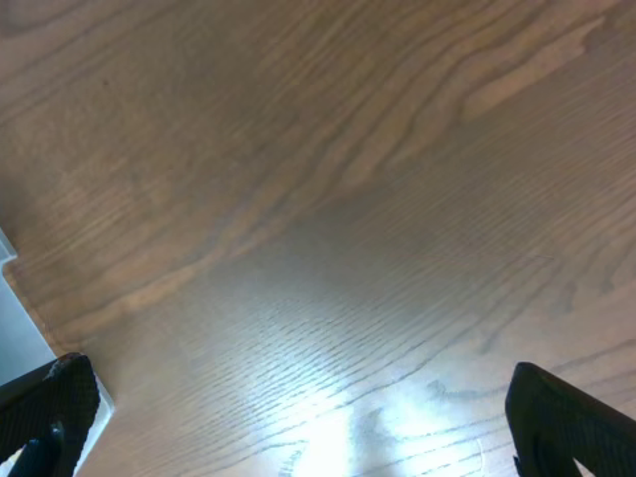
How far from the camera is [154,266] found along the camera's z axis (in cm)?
36.4

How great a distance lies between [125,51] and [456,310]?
34.4cm

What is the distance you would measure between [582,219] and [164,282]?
348 mm

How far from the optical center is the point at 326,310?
0.368m

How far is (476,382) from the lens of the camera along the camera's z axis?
1.237 feet

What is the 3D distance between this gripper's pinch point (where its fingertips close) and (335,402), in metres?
0.309

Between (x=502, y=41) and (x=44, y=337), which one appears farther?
(x=44, y=337)

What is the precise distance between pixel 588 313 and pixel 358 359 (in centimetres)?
19.4

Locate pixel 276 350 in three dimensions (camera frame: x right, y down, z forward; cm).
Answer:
(-3.7, 9.8, 37.5)

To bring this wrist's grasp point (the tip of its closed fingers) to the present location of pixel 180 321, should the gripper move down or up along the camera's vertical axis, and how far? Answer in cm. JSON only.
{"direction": "down", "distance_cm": 3.8}

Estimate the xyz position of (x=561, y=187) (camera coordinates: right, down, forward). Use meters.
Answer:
(0.192, -0.040, 0.348)

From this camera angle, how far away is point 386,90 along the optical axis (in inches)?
13.26

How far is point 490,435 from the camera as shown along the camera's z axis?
1.264 feet

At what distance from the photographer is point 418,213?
353 mm

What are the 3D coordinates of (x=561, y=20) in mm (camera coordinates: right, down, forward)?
(181, -163, 326)

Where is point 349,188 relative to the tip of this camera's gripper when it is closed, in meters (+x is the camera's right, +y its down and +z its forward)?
(0.030, -0.075, 0.255)

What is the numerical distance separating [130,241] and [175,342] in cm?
9.7

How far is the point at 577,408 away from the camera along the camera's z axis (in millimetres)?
75

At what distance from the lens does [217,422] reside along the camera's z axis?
1.272 ft

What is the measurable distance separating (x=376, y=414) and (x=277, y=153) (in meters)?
0.243

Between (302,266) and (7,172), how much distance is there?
0.872ft

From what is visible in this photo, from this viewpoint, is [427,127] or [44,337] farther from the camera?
[44,337]

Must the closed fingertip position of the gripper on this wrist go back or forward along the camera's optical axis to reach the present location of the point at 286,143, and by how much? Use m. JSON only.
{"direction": "forward", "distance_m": 0.250}

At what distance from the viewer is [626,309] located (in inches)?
14.32

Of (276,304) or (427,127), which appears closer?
(427,127)
